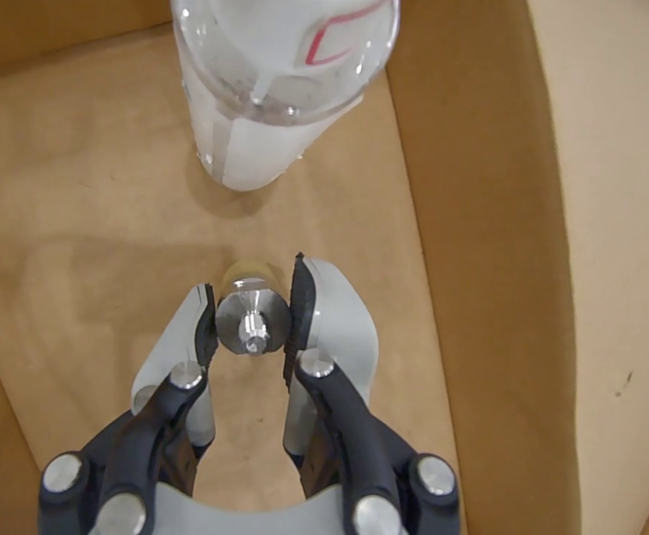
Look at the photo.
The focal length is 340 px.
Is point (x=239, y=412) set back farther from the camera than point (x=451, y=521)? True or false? True
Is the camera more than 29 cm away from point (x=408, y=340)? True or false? False
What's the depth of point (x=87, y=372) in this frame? 13.4 cm from the camera.
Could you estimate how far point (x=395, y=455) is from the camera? 7.6 cm, roughly.
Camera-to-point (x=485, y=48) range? About 11.8 cm from the camera.
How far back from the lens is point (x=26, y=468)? Its depth is about 12.3 cm.
